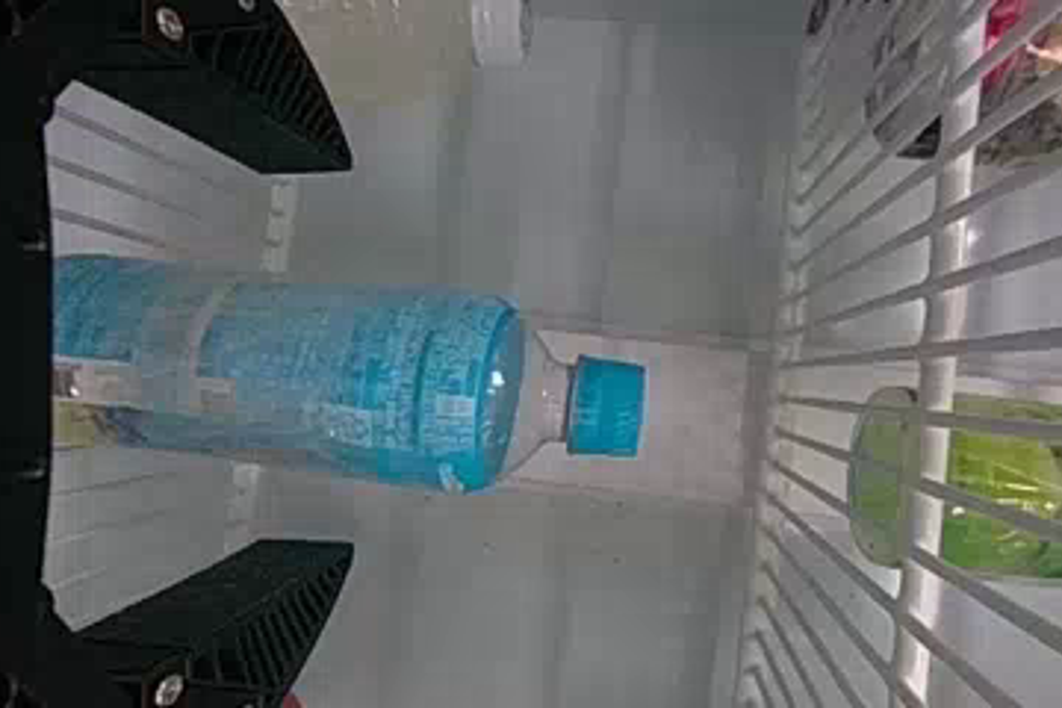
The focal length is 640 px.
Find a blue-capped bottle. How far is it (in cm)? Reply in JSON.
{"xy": [396, 387], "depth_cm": 17.9}
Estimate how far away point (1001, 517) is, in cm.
12.3
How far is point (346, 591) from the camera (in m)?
0.366
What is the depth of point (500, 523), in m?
0.363
